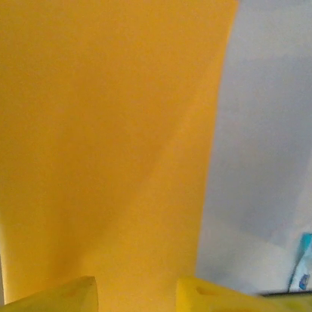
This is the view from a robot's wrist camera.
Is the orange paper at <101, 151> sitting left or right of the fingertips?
left
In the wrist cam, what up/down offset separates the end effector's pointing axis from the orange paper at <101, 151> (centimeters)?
3.9 cm up
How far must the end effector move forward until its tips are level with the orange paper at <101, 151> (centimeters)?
2.0 cm
